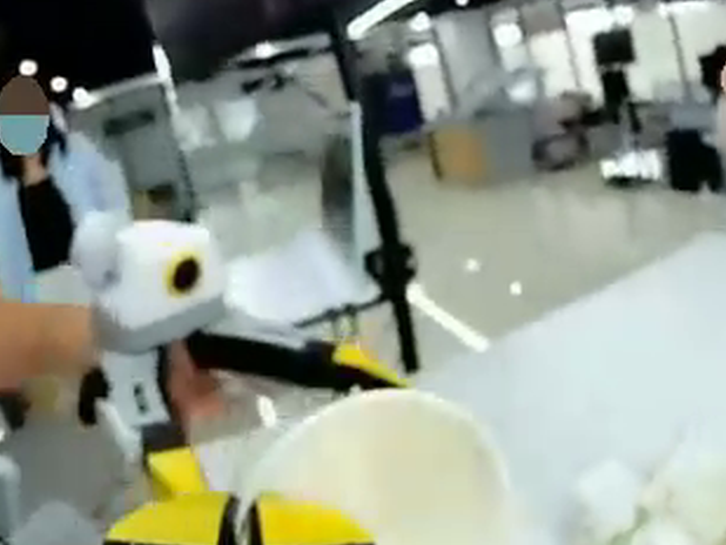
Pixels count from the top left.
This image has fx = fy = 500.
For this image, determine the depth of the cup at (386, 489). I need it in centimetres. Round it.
about 11 cm
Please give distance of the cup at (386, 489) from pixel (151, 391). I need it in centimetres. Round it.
about 17 cm
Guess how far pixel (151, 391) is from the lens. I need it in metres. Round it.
about 0.24 m
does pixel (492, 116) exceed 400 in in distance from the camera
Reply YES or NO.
NO
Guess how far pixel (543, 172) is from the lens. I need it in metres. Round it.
about 5.48 m
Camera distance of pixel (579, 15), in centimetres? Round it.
about 474 cm
